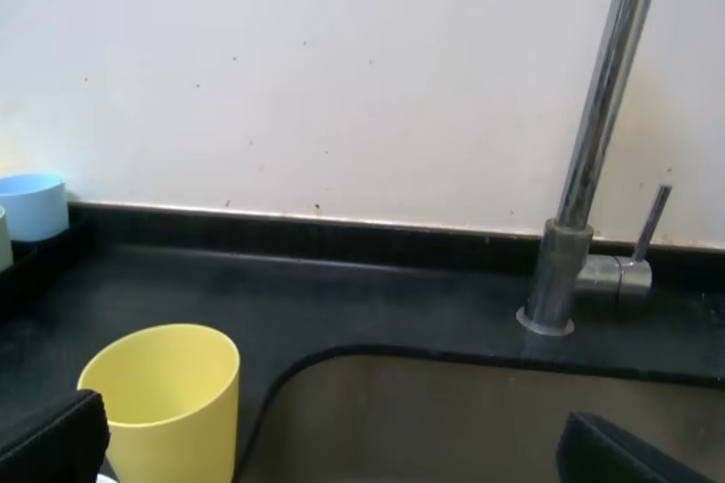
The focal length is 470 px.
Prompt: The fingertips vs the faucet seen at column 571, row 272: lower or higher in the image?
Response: lower

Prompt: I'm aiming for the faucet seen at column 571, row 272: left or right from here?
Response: right

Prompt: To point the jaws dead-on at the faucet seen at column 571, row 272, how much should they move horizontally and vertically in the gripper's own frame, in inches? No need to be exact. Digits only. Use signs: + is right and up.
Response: (7, -4)

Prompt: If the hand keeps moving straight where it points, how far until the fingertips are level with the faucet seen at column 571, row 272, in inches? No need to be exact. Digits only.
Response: 10

